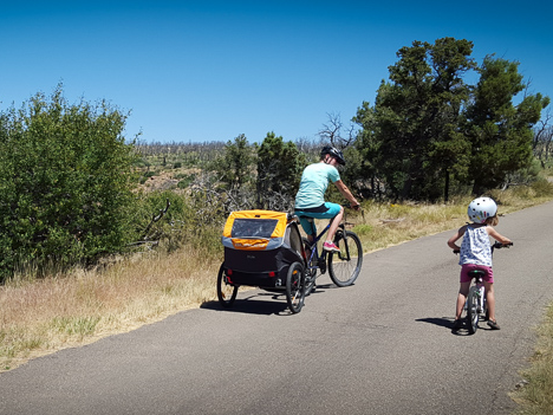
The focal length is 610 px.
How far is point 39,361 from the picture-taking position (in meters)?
5.29

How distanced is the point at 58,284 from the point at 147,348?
3491mm

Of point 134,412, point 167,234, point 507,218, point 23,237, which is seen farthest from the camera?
point 507,218

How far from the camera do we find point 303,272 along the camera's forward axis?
7652mm

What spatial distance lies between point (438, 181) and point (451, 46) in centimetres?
808

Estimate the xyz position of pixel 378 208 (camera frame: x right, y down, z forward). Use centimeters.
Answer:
(388, 5, 2463)

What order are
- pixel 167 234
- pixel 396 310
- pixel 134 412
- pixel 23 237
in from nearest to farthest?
pixel 134 412, pixel 396 310, pixel 23 237, pixel 167 234

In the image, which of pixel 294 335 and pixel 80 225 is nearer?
pixel 294 335

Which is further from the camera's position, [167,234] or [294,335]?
[167,234]

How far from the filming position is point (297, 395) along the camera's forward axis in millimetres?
4828

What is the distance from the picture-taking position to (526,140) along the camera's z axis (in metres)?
34.0

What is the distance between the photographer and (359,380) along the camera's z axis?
5.23 meters

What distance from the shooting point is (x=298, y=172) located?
33874 mm

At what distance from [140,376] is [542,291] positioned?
6616mm

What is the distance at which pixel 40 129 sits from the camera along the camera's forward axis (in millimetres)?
13777

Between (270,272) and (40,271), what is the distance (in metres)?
6.28

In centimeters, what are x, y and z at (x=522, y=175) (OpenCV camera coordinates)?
(1789, -235, 4818)

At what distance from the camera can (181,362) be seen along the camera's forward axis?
5.44 metres

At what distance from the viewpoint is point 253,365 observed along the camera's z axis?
17.9 feet

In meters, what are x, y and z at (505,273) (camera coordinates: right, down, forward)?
(3.79, 1.11, 10.95)

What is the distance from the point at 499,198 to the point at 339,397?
31.3 metres

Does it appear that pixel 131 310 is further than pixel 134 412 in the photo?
Yes

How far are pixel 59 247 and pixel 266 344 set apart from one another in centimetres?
739
